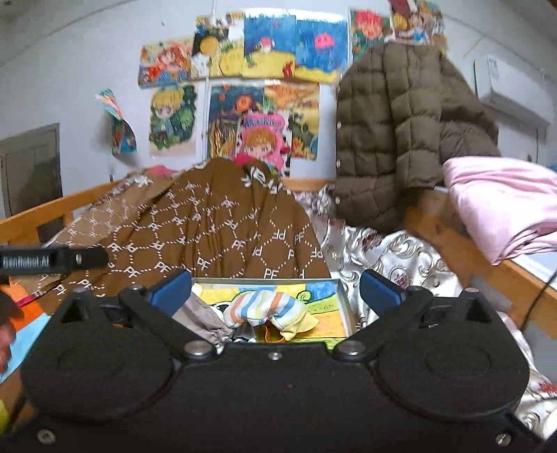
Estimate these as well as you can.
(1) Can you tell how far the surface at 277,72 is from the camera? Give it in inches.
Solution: Approximately 40.0 in
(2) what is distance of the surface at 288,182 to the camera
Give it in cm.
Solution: Approximately 115.0 cm
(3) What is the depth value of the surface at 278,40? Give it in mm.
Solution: Approximately 975 mm
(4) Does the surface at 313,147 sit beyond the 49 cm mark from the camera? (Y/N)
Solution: Y
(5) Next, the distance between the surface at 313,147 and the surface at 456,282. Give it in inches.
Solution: Approximately 33.5 in
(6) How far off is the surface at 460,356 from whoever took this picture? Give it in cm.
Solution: Approximately 4.8 cm
